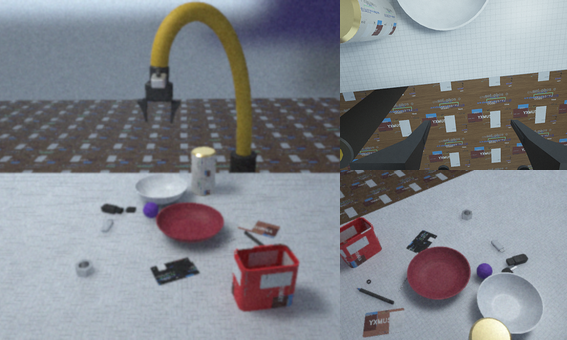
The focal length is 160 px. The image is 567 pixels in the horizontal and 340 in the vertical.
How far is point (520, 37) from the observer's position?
280 mm

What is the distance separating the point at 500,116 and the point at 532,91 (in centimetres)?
27.3

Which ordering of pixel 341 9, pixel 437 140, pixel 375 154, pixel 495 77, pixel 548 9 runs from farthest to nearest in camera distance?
1. pixel 437 140
2. pixel 495 77
3. pixel 548 9
4. pixel 341 9
5. pixel 375 154

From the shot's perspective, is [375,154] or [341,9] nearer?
[375,154]

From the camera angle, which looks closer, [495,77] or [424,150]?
[495,77]

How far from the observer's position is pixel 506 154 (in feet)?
4.065

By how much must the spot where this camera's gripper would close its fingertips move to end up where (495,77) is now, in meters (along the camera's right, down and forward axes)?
(0.259, -0.080, 0.899)

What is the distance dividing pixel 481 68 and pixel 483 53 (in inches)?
1.13

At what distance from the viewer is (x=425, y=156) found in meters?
1.229

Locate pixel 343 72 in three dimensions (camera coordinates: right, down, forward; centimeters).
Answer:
(-20.3, -2.3, 29.4)

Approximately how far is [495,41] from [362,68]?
247 mm

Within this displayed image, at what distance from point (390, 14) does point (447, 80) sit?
5.66 inches

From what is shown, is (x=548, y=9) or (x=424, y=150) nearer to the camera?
(x=548, y=9)

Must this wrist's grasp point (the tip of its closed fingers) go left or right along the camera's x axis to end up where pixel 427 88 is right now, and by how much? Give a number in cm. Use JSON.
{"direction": "left", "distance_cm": 18.9}

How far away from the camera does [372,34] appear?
7.97 inches

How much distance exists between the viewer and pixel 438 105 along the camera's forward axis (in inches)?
43.09

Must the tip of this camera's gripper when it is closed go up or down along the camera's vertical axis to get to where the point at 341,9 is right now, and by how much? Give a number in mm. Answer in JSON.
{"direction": "up", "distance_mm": 104}

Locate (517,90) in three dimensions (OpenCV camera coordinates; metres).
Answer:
(0.429, 0.034, 1.070)

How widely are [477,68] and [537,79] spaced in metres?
0.907

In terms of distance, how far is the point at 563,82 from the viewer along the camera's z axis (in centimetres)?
105.9

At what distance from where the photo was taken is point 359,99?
1065 mm

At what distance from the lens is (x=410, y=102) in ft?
3.546

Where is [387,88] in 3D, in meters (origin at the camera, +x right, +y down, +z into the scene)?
(-0.240, 0.013, 0.575)

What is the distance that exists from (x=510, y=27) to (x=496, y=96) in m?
0.849

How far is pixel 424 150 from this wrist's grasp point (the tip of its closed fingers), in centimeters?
119.1

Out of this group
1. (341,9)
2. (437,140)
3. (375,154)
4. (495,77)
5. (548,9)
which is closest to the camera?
(375,154)

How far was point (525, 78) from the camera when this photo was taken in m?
1.046
